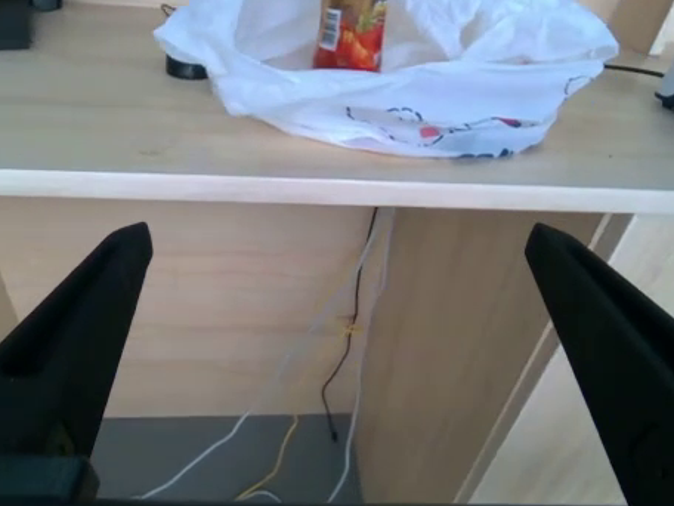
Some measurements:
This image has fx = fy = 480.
Prompt: What's the range from the camera to the spot at pixel (631, 107), in cm?
Response: 47.7

Prompt: What's the range from the camera to the spot at pixel (84, 175), in cm?
Response: 29.6

Prompt: What's the range from the camera to the spot at pixel (469, 190), in cm?
Response: 33.5

Prompt: What's the range from the camera to the spot at pixel (427, 311), in cm?
Response: 70.5

Prompt: What's the range from the camera to the spot at pixel (566, 95), in cm?
Response: 37.7

Prompt: What's the range from the camera to the spot at pixel (399, 133), in cm?
Response: 33.7

Prompt: Find out if the spot at pixel (238, 474) is farther than 200 centimeters from the camera
True or false?
Response: False.

